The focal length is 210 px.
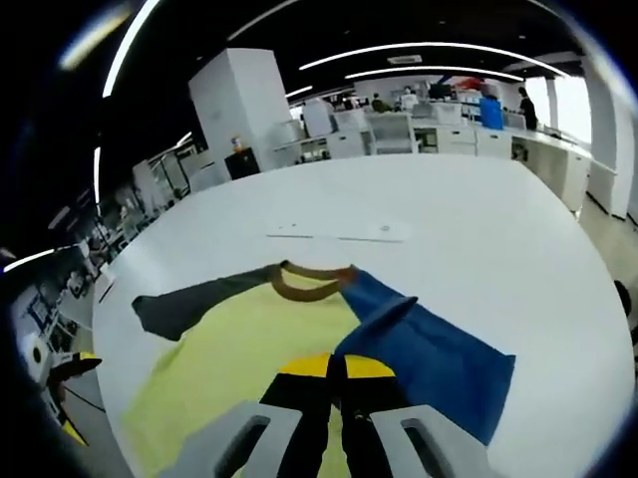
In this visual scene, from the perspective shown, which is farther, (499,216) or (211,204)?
(211,204)

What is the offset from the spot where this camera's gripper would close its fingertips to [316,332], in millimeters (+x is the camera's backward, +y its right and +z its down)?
(-81, -25, 24)

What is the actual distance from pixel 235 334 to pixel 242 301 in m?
0.054

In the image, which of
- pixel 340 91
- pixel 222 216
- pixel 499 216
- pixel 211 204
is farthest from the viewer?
pixel 340 91

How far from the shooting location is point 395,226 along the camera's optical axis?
364mm

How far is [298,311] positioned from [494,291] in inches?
9.64

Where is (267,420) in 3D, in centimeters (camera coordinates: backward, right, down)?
(-5.0, -2.0, 5.2)

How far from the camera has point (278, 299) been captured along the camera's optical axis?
26.5 centimetres

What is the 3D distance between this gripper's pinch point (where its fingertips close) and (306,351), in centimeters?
8.5

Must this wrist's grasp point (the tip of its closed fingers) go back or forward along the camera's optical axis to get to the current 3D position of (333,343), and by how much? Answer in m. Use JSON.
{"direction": "forward", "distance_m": 0.068}

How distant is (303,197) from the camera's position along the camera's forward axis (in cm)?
58.4

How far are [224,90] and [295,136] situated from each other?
4.430ft

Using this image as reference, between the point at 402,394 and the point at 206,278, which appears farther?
the point at 206,278

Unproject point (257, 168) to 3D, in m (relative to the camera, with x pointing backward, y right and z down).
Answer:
(-2.463, -0.934, -1.125)

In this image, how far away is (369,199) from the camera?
1.554 feet

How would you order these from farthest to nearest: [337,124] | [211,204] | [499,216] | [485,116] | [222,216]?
[337,124], [485,116], [211,204], [222,216], [499,216]

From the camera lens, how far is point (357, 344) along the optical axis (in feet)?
0.385

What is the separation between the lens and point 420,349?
0.164m

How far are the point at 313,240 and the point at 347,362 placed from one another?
1.027 ft

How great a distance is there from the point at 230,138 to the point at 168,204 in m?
3.290

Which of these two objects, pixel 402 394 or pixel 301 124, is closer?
pixel 402 394

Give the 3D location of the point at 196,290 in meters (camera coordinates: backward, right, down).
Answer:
(-0.356, -0.263, 0.069)

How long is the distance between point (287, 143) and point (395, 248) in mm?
2526

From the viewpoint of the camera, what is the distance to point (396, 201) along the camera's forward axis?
0.438 meters

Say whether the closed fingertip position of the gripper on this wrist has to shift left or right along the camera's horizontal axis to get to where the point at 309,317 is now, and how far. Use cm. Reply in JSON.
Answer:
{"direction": "left", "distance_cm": 3.4}

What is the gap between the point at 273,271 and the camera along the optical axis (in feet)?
1.113

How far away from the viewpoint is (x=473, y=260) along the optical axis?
0.253 metres
